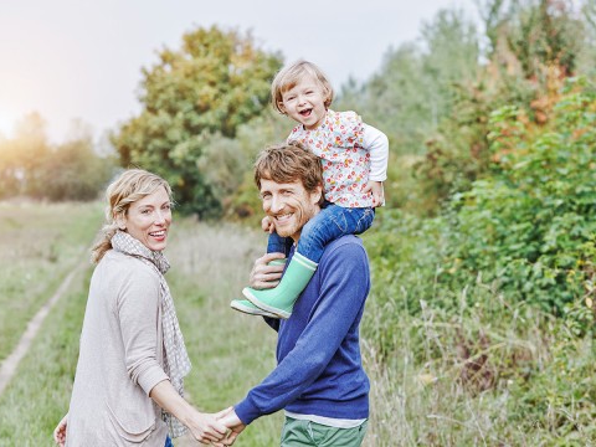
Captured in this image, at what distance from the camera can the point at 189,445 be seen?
6023 millimetres

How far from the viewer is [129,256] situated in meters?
2.91

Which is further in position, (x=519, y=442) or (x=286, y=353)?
(x=519, y=442)

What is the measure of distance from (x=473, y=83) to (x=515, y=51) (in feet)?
9.29

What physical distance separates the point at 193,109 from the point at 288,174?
28.6 m

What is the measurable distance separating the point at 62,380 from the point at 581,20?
566 inches

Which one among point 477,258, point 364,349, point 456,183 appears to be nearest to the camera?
point 364,349

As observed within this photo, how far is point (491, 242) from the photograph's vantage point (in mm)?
8232

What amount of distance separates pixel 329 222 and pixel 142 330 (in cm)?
83

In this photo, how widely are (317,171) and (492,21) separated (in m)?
21.2

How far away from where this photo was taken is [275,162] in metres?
2.89

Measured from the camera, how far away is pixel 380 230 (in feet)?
38.3

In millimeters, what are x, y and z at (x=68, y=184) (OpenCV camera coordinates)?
(-24689, -4219, 79019)

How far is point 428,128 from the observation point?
18.3 m

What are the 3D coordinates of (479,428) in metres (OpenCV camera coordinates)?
(1.08, 1.22, 4.29)

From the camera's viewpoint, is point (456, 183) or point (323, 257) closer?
point (323, 257)

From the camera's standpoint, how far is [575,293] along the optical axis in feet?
21.2

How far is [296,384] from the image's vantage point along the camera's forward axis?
8.71 ft

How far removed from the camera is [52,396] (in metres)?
6.81

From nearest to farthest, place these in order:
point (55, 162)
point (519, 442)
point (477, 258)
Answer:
1. point (519, 442)
2. point (477, 258)
3. point (55, 162)

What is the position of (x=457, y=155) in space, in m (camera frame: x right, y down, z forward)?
(2.73, -1.16, 12.37)

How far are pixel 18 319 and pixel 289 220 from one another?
9.18 metres

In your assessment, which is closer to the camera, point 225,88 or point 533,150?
point 533,150
